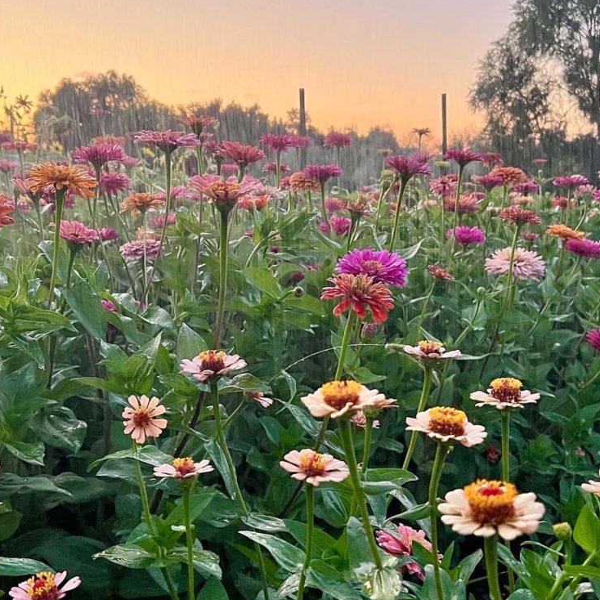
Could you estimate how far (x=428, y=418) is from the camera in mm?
509

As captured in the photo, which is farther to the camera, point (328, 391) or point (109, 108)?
point (109, 108)

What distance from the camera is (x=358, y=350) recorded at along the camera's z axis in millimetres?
865

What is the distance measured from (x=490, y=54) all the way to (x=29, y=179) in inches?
187

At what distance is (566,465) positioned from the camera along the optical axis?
115 centimetres

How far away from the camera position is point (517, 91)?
505 cm

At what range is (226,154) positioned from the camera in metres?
1.30

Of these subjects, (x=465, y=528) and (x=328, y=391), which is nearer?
(x=465, y=528)

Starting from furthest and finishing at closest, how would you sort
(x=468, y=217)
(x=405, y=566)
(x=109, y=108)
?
1. (x=109, y=108)
2. (x=468, y=217)
3. (x=405, y=566)

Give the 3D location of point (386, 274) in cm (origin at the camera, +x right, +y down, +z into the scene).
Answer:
(10, -3, 76)

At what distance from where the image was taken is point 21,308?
2.44ft

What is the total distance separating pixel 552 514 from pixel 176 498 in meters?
0.73

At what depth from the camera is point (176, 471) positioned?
21.4 inches

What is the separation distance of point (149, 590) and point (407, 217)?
1.42 m

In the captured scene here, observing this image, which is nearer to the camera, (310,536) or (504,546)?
(310,536)

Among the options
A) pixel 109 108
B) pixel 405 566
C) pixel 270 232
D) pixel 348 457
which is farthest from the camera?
pixel 109 108

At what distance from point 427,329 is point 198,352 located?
0.72m

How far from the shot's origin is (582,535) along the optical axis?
575mm

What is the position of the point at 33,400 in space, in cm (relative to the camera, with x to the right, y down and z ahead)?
(-30, 12, 77)

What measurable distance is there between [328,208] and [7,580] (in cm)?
138

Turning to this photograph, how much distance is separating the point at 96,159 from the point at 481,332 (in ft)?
2.64

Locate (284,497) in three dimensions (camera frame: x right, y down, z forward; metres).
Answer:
(-0.02, 0.26, 0.87)

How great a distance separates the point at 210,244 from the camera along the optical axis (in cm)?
130
